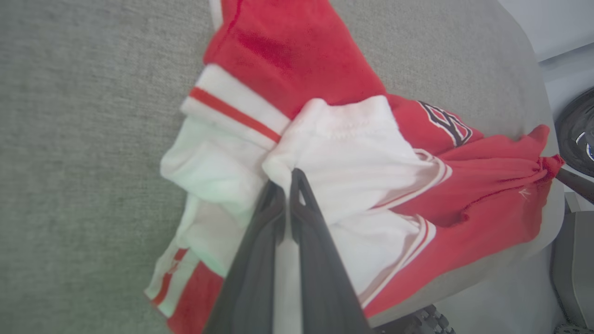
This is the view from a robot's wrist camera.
Question: Would you say the surface at (493, 199) lies more than 10 centimeters from where the camera is? Write 1 for yes and 0 for no.
Answer: 1

Question: Quick one: depth of the surface at (88, 46)? (Unit: centimeters)
Answer: The surface at (88, 46) sits about 9.2 centimeters away.

Question: Please tell me the depth of the surface at (437, 87) as seen from the camera. (Unit: centimeters)
Answer: Estimated at 20.8 centimeters.

Question: How distant is the surface at (437, 87) from the surface at (43, 29)? (Unit: centimeters)
Answer: Approximately 26.2 centimeters.

Question: Please tell me the depth of the surface at (43, 29) as seen from the camera. (Unit: centimeters)
Answer: Estimated at 8.5 centimeters.

